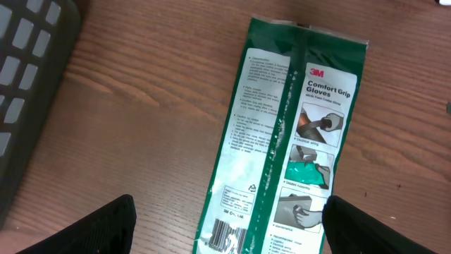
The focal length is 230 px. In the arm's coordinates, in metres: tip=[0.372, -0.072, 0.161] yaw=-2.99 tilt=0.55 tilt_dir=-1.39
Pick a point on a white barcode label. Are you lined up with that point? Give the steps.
White barcode label: at (226, 242)
Spot straight below the gripper: (229, 171)
Offset right in the picture ≈ -0.002 m
Offset up in the picture ≈ -0.075 m
Picture right, in the arm's axes = (cos(yaw), sin(yaw)) = (cos(-2.99), sin(-2.99)) = (-0.989, -0.151)
Picture up, in the arm's axes = (-sin(yaw), cos(yaw)) = (0.151, -0.989)
Move = offset right · picture right + offset up · picture up = -0.002 · (-0.989, -0.151) + (-0.075) · (0.151, -0.989) = (-0.009, 0.074) m
Goal = tip + move = (0.372, -0.072) + (-0.009, 0.074) = (0.363, 0.002) m
Length of the move = √((-0.009)² + 0.074²) = 0.075 m
Lined up (within 0.02 m)? 0.075 ≥ 0.02, so no
